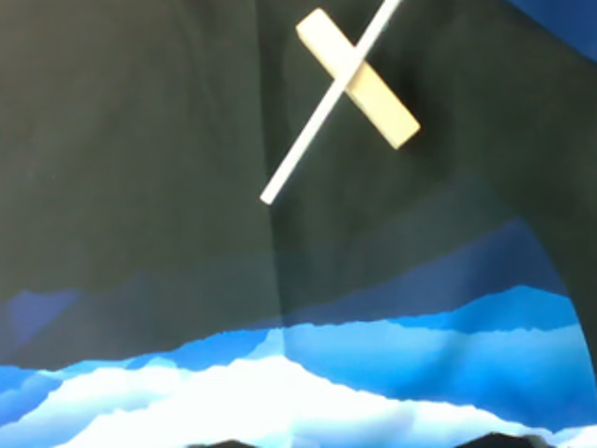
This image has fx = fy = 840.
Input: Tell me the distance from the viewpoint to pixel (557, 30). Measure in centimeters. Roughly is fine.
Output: 41 cm or so.
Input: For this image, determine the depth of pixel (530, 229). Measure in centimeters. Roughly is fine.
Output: Roughly 41 cm.
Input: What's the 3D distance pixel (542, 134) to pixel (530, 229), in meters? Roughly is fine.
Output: It comes to 0.05 m.
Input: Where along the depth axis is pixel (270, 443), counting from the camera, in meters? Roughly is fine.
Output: Estimated at 0.43 m.
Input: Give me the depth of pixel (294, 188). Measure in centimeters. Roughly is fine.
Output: It's about 42 cm away.
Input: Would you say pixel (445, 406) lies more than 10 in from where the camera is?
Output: yes
